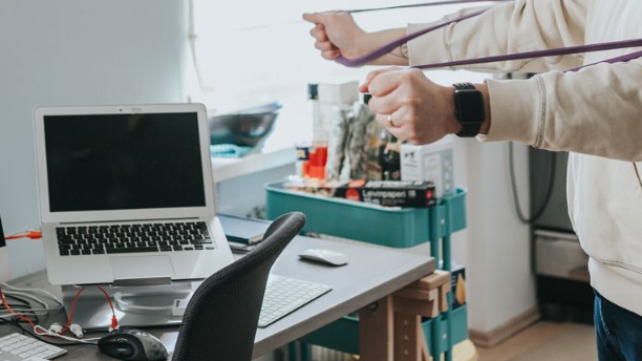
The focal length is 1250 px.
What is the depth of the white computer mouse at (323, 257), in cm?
259.5
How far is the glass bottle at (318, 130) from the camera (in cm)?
321.9
